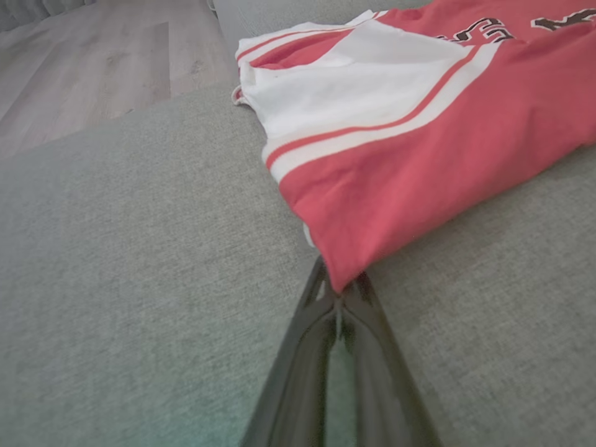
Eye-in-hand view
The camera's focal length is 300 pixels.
Guess how far the pale wood floor @ (64,74) is from the lens.
(a) 16.6 inches
(b) 8.6 inches
(c) 32.0 inches
(d) 61.7 inches
Answer: (d) 61.7 inches
Check which of the surface at (478,210) and the surface at (404,379) is farther from the camera.
(a) the surface at (478,210)
(b) the surface at (404,379)
Answer: (a) the surface at (478,210)
The surface at (6,282) is less than 4 inches from camera, true?
(a) Yes
(b) No
Answer: (b) No
